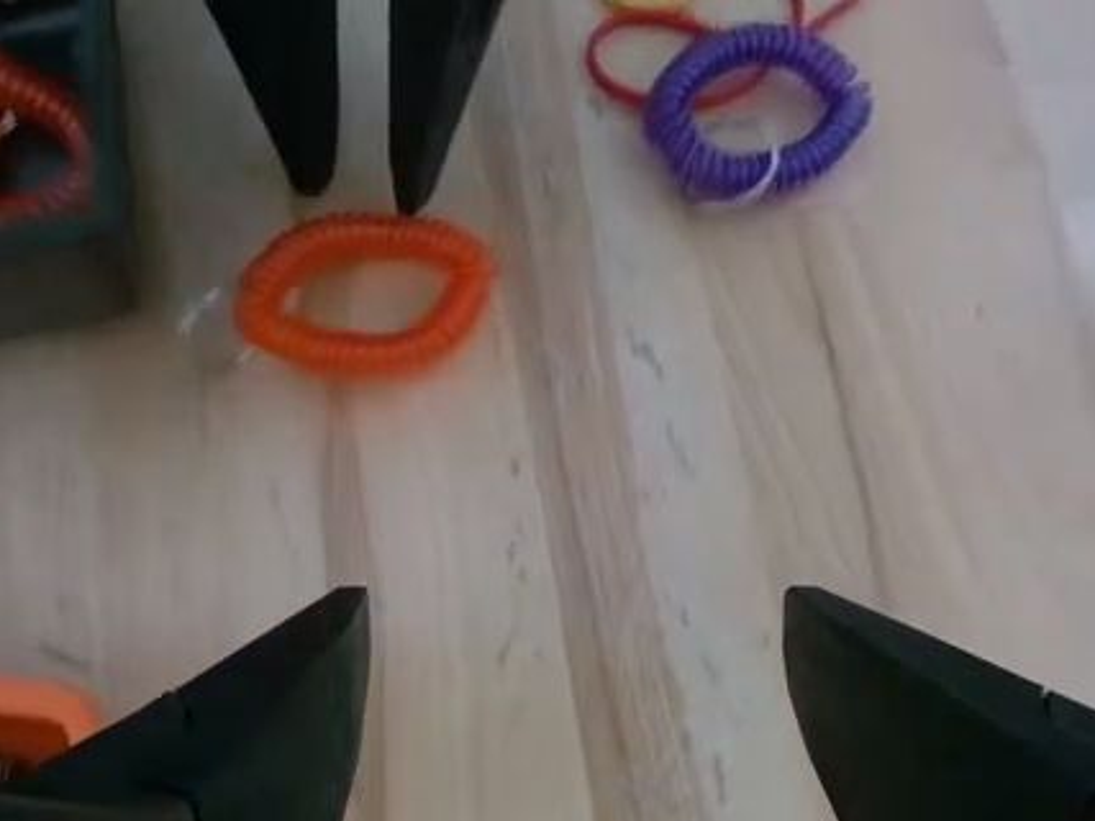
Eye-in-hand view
For a robot that picked up the orange coil seen at (332,242), which way would it carry it to reach the purple coil seen at (721,178), left or right in the frame? Answer in JSON. Answer: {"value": "right"}
In this gripper camera view, is the orange coil seen at (332,242) narrow enough to fit between fingers that open to 9.1 centimeters? Answer in JSON. Answer: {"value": true}
